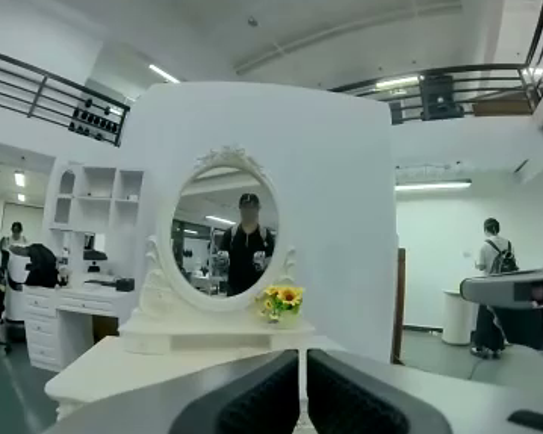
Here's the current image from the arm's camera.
Estimate how far from the lens point (321,309) is. Report lengths in metres. Leave out the unit. -> 1.04
How much is the distance from point (285,74) to point (161,79)? Report lengths in metres. Leave out the unit. -> 3.01
What is the distance between the camera and point (109,331)? Report lengths in metres. Leave out the unit. -> 1.72
